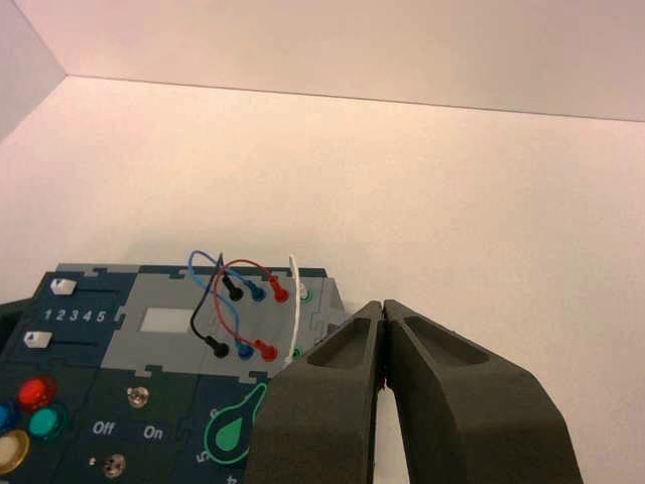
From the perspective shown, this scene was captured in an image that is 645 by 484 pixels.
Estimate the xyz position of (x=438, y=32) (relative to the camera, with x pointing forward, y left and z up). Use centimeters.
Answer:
(55.4, -15.4, 27.7)

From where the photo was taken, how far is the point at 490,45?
21.38 inches

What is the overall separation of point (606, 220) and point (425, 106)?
0.996ft

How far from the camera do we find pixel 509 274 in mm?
470

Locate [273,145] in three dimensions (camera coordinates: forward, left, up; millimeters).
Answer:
(660, 72, 146)

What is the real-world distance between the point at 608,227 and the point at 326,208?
346mm

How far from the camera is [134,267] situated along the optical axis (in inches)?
18.22

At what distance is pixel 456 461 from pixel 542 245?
47.7cm

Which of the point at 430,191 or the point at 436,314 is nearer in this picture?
the point at 436,314

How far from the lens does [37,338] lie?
42.2cm

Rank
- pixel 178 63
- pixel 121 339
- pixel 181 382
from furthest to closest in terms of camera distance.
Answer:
1. pixel 178 63
2. pixel 121 339
3. pixel 181 382

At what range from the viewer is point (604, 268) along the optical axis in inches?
17.78

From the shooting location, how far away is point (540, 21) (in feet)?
1.635

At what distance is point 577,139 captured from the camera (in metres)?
0.558

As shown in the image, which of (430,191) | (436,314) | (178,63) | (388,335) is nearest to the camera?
(388,335)

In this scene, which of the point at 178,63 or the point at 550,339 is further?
the point at 178,63

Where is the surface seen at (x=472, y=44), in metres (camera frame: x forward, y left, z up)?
(0.550, -0.198, 0.260)

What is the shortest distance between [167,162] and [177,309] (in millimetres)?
332

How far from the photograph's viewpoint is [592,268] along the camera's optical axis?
454 millimetres

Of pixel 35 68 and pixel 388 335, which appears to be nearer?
pixel 388 335

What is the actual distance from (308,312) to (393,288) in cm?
13.2

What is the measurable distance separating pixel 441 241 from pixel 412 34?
28.6cm

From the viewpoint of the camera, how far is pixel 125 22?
71.8cm
